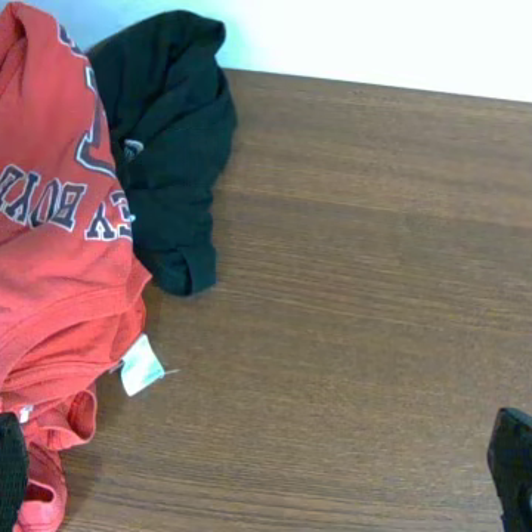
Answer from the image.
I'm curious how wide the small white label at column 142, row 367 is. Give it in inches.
1.2
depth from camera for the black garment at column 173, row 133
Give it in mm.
413
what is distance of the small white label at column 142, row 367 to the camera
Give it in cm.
37.1
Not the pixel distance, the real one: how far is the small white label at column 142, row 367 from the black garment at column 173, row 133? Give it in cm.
19.8
